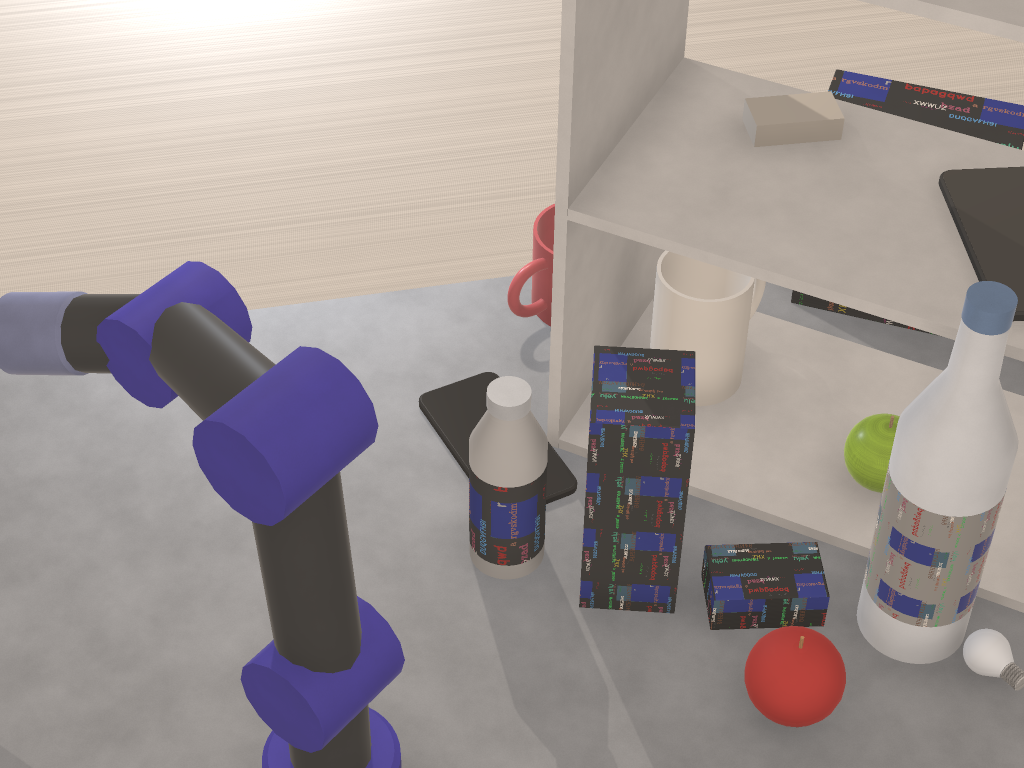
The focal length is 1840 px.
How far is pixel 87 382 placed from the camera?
57.74 inches

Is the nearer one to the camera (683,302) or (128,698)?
(128,698)

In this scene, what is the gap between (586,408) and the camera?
1438 millimetres

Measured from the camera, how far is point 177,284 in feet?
3.84

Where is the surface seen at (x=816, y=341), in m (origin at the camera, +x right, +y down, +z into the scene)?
(0.248, -0.035, 1.498)

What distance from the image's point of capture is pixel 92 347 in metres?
1.18

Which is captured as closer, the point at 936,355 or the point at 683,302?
the point at 683,302

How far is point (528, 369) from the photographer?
1.48m

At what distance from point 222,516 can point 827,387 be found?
484 mm

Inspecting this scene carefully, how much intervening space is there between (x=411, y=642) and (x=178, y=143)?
702 mm

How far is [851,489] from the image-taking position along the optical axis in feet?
4.52

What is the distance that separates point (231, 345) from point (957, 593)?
512 millimetres

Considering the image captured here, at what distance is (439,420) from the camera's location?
142.8cm

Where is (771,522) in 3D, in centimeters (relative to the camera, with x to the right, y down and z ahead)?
(19.2, 10.3, 136.4)

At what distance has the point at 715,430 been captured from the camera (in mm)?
1421

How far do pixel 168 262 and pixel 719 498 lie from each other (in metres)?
0.75

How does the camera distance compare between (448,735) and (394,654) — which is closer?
(394,654)
